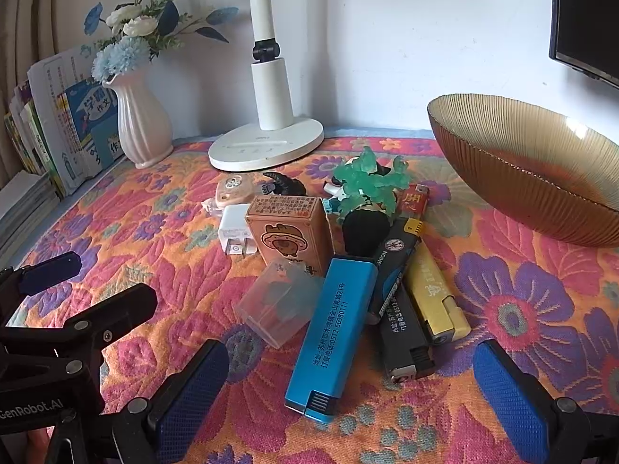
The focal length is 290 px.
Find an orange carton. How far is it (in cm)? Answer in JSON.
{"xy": [291, 227], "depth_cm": 15.2}
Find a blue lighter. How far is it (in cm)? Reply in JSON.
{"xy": [322, 365], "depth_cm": 12.4}
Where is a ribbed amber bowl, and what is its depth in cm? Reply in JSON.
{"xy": [538, 165], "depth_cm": 30.3}
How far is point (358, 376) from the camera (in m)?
0.140
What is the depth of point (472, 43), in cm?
30.0
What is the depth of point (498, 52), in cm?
29.7
